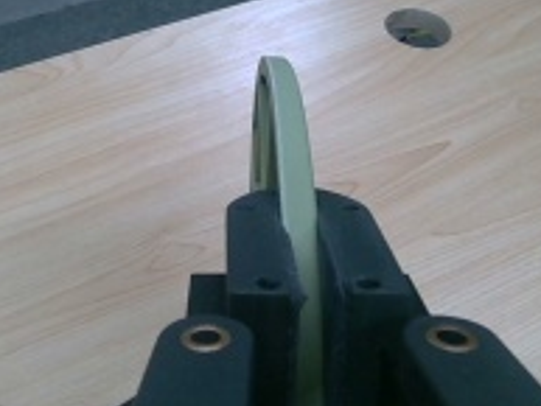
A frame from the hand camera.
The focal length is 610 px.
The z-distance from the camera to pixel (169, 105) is 15 in.
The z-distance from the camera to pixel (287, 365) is 3 in.
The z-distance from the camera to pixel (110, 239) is 12 in.
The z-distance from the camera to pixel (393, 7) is 19 in.
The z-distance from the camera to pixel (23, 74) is 15 in.
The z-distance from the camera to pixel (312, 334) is 3 in.
